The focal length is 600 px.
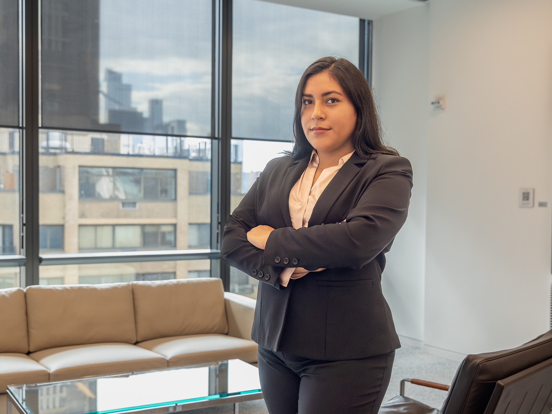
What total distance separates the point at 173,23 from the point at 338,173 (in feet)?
13.7

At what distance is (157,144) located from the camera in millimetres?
5185

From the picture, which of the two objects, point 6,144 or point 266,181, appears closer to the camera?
point 266,181

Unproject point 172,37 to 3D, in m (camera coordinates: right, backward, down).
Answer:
(-0.89, -5.25, -1.45)

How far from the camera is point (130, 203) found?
16.7ft

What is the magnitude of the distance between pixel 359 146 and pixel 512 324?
12.1 feet

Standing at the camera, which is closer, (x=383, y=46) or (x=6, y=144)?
(x=6, y=144)

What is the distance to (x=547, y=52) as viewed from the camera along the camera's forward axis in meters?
4.37

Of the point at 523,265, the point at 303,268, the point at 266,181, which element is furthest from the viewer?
the point at 523,265

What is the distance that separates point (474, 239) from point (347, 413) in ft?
12.7

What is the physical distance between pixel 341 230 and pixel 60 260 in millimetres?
3940

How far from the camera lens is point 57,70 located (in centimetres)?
479

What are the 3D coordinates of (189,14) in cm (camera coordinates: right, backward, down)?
(-75, -532, -168)

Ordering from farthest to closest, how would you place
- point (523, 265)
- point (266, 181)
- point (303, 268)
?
1. point (523, 265)
2. point (266, 181)
3. point (303, 268)

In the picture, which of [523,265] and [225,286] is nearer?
[523,265]

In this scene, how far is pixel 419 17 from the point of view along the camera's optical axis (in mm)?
5647

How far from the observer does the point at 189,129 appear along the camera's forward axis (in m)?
5.32

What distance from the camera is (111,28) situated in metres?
5.00

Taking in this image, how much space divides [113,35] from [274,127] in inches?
64.2

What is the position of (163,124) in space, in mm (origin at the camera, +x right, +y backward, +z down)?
(-952, -5201, -698)

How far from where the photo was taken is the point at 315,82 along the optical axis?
1.49m

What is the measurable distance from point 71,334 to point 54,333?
0.10m

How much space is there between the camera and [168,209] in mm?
5251
